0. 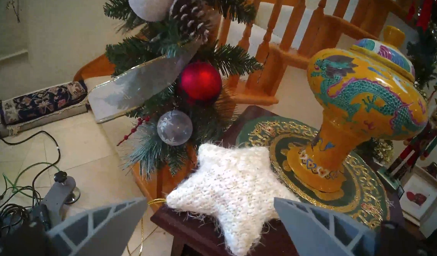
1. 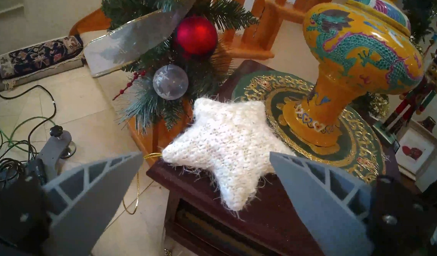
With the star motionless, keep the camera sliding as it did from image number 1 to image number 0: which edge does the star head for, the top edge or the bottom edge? the bottom edge
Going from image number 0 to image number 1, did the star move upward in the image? yes
